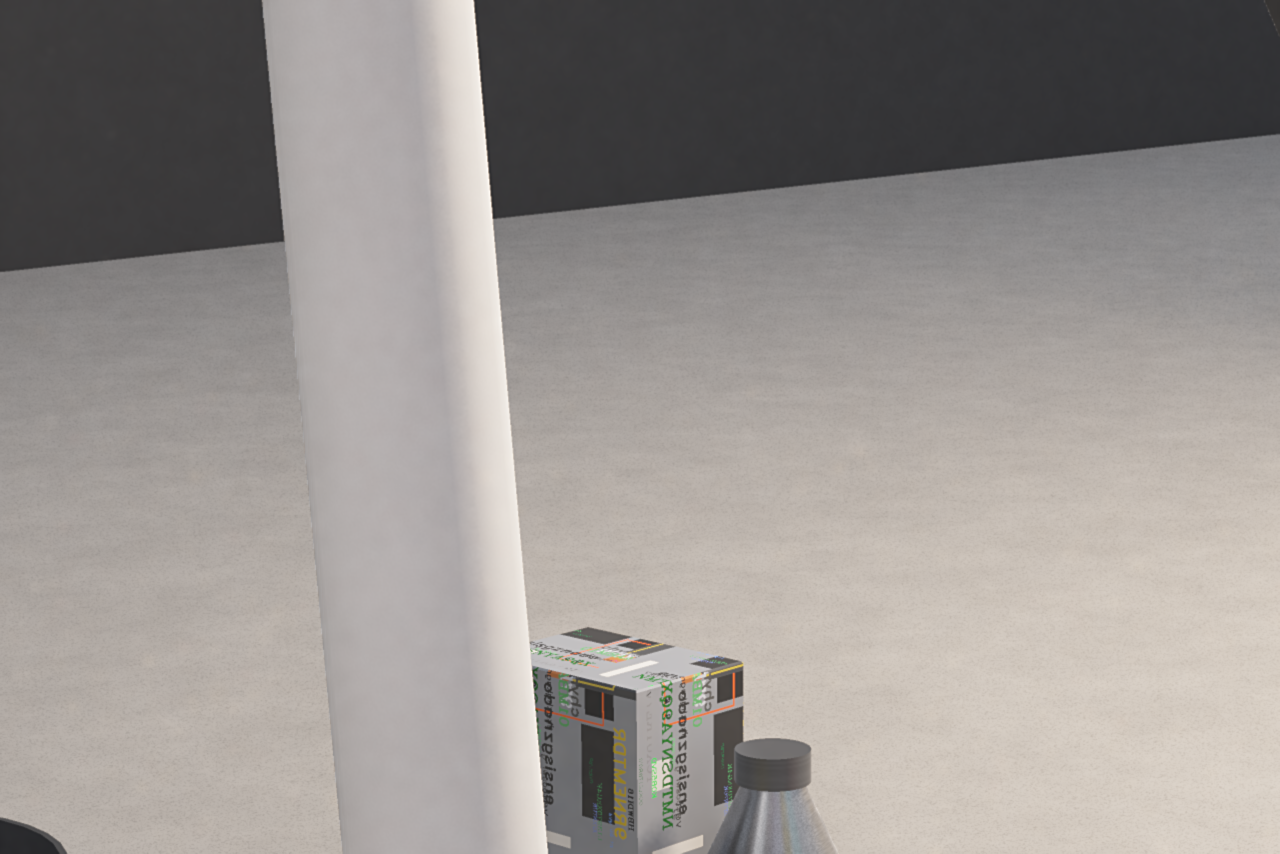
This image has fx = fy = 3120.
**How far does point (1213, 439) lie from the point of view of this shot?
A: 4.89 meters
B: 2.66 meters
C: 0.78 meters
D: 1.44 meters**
B

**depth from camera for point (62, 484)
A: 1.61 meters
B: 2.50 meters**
B

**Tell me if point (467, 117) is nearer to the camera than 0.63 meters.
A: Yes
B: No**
B

